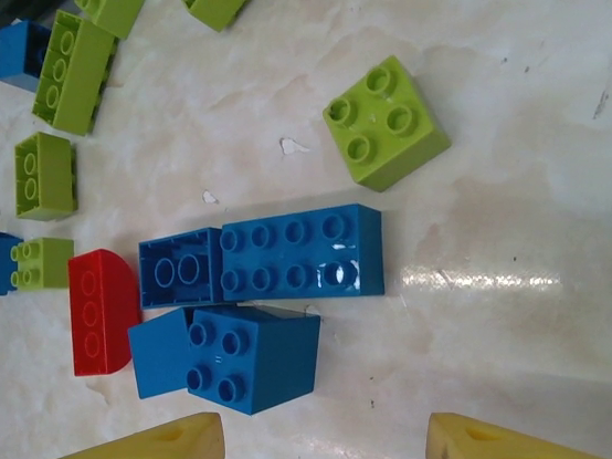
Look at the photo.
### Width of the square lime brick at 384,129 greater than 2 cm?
yes

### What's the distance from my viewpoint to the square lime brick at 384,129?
roughly 14.3 cm

